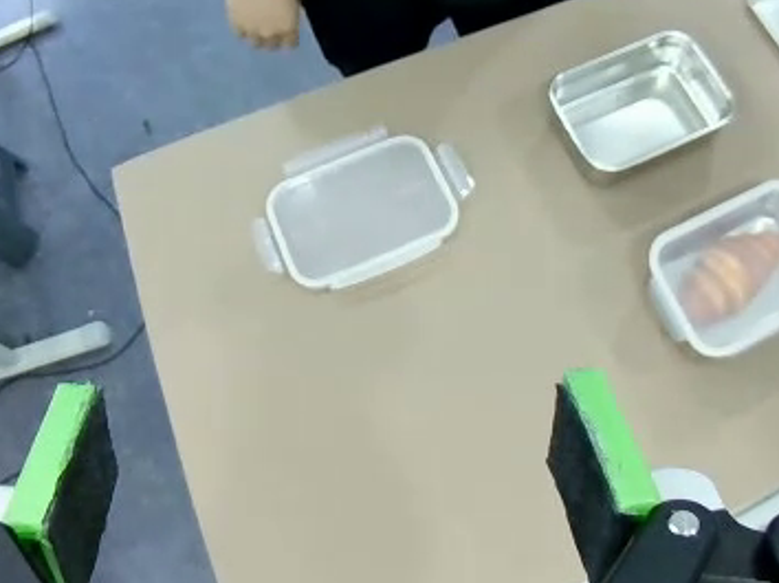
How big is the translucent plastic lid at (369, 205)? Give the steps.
Actual span: about 23.2 cm
Opposite edges: (259, 248), (465, 169)
Span in pixels = sqrt((465 - 259)^2 + (248 - 169)^2) = 221 px
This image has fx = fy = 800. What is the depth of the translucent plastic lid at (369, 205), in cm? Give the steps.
Depth = focal length * actual span / span in pixels = 800 * 23.2 / 221 = 84.0 cm
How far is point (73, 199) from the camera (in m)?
1.943
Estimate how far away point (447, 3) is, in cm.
93.1
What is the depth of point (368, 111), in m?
0.891
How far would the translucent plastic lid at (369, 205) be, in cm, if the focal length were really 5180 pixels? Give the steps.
Depth = focal length * actual span / span in pixels = 5180 * 23.2 / 221 = 543.8 cm
